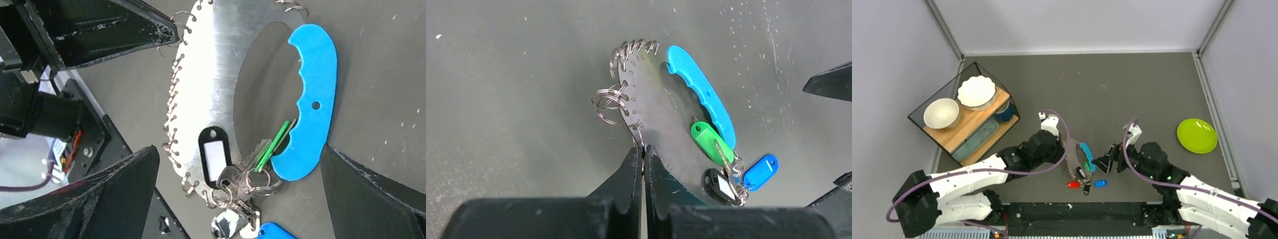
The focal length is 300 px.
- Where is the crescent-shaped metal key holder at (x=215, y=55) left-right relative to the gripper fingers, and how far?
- 0.019 m to the left
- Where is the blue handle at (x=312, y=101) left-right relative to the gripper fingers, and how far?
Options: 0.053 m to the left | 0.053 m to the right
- 0.053 m to the right
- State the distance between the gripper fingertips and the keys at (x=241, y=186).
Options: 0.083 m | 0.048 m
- 0.083 m
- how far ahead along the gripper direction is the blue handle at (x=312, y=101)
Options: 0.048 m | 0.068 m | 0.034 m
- 0.068 m
